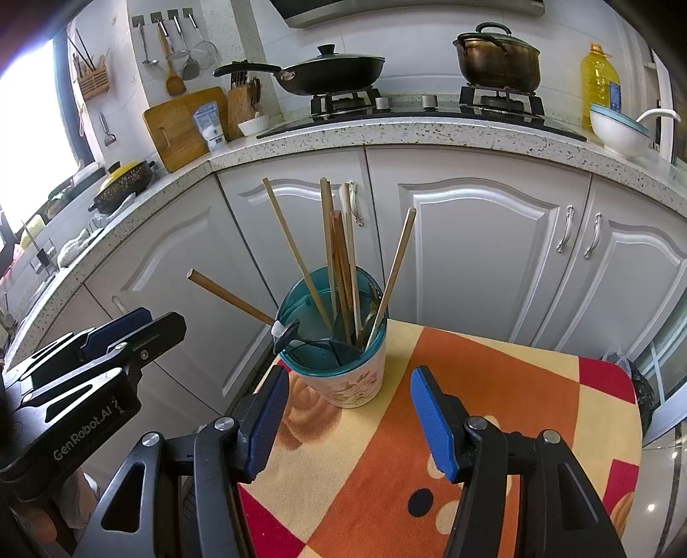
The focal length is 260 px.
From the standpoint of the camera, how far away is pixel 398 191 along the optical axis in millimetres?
490

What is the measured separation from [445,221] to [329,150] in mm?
277

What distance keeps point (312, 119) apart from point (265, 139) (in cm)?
14.3

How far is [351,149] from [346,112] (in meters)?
0.247

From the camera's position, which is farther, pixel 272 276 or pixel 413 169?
pixel 272 276

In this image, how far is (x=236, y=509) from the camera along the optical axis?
0.045 meters

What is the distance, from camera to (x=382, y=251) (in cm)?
62.4

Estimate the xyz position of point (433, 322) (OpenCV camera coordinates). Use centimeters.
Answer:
(25.2, 5.3, 73.5)

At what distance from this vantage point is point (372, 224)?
57.7cm

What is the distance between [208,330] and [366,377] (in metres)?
0.644

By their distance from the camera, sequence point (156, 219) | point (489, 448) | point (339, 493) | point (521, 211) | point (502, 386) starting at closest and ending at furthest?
point (489, 448)
point (339, 493)
point (502, 386)
point (521, 211)
point (156, 219)

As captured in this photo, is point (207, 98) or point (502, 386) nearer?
point (502, 386)

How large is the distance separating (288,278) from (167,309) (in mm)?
405

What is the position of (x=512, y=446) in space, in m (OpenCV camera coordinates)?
(0.054, 0.046, 0.064)

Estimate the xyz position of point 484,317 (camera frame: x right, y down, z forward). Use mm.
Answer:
(370, 36, 637)

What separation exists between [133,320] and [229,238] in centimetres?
67.7

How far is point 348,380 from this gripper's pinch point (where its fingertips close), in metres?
0.124

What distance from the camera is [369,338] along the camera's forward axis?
10.84 inches

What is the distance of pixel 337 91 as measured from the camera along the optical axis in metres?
0.545

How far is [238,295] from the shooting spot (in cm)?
82.8

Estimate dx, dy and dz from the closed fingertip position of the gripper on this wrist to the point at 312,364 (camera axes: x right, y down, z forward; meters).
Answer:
(-0.038, 0.031, 0.160)

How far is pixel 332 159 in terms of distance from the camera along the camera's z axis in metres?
0.483

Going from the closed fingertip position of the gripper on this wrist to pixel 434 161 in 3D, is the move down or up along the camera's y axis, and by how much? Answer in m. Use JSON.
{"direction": "up", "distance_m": 0.296}

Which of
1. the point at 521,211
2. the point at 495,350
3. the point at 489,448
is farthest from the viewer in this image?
the point at 521,211

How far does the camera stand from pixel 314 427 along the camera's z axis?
1.030 feet

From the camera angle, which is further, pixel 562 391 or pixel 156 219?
pixel 156 219

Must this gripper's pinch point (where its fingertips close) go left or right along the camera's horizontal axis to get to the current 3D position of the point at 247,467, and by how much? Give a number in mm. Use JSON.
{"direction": "left", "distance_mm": 29}
